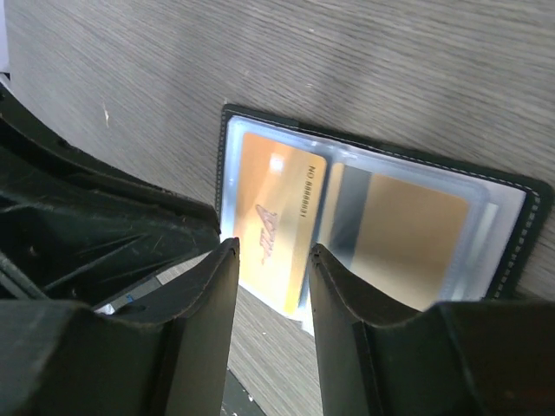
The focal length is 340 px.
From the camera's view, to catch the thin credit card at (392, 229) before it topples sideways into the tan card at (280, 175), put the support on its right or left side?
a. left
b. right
a
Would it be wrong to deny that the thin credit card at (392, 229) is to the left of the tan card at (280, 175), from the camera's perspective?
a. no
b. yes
a
